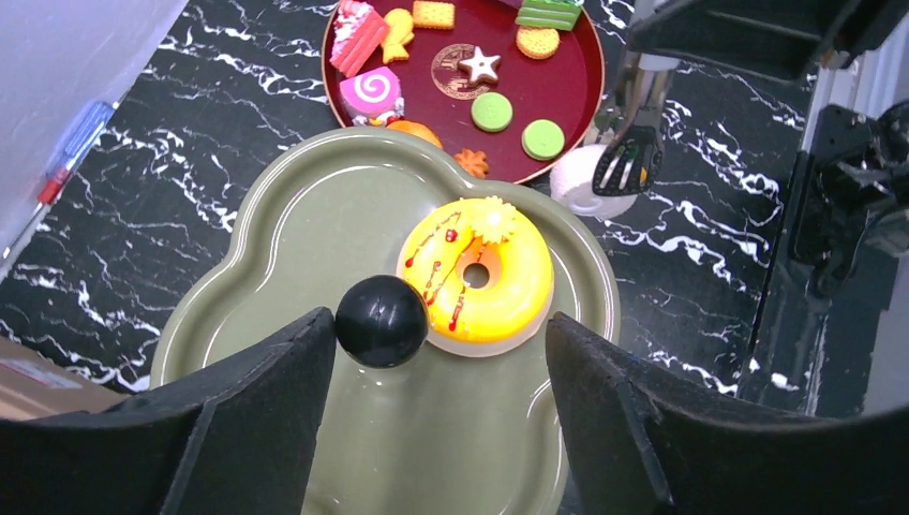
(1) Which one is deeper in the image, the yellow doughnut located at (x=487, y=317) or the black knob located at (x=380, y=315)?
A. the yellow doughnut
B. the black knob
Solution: A
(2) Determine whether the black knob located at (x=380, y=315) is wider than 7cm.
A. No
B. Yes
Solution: A
